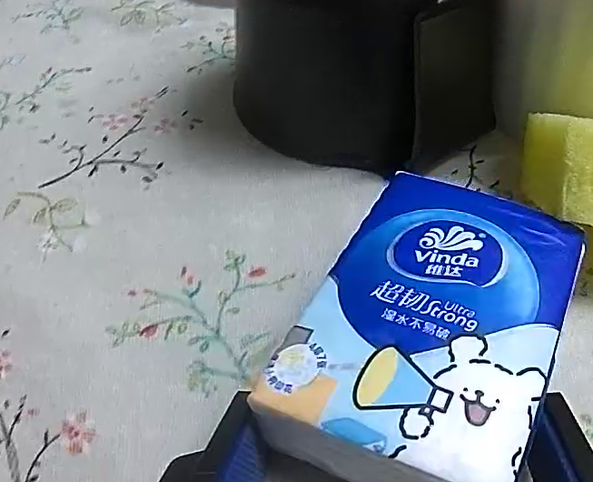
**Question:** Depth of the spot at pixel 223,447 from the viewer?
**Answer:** 0.098m or so.

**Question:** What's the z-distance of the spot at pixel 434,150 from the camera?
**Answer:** That's 0.176m.

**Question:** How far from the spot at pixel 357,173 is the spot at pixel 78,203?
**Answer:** Close to 0.093m.

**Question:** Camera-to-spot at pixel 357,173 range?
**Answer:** Maybe 0.181m.

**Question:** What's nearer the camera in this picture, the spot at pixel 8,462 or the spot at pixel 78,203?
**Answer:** It looks like the spot at pixel 8,462 is nearer.

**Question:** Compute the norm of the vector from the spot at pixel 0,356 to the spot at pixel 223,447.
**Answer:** Approximately 0.084m.

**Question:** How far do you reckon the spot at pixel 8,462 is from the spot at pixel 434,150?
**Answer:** 0.156m or so.

